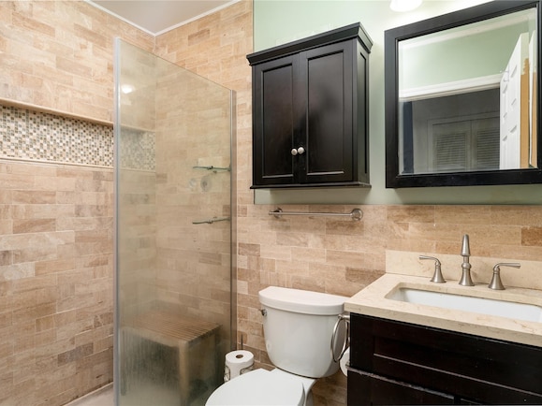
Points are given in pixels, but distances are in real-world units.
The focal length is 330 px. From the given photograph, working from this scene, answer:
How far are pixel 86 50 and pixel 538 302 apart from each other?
9.00ft

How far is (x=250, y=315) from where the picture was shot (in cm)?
206

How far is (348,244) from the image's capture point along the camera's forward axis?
5.64 ft

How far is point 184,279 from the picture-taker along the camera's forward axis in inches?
70.8

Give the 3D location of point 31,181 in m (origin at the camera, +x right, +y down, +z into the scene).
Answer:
(-1.37, -0.12, 1.87)

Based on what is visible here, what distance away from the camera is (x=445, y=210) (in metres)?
1.47

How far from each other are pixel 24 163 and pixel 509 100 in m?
2.43

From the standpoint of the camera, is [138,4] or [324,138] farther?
[138,4]

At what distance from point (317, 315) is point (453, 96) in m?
1.16

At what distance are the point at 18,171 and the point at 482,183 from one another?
7.63ft

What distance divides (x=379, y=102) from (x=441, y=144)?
380 mm

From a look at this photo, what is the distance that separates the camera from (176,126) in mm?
1699

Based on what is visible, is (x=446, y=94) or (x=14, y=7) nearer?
(x=446, y=94)

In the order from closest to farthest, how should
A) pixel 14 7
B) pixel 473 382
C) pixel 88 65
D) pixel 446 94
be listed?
1. pixel 473 382
2. pixel 446 94
3. pixel 14 7
4. pixel 88 65

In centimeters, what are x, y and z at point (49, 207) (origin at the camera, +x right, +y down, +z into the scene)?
(-132, 3, 195)

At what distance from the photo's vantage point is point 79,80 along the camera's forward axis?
2101 millimetres

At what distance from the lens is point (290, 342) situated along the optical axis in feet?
5.18

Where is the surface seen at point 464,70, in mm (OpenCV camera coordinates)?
(848, -579, 1411)

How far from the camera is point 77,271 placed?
209 centimetres

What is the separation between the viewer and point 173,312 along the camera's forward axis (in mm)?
1722

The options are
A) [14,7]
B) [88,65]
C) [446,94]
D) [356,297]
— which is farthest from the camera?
[88,65]

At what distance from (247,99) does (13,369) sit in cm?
203

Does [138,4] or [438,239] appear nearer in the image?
[438,239]
